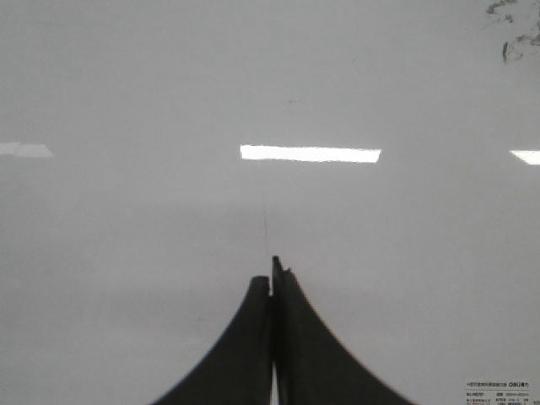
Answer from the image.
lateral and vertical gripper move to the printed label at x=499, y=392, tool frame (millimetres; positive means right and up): [144, -142]
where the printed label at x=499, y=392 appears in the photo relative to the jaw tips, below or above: below
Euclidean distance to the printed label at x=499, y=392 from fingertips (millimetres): 230
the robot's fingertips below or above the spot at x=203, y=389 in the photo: above
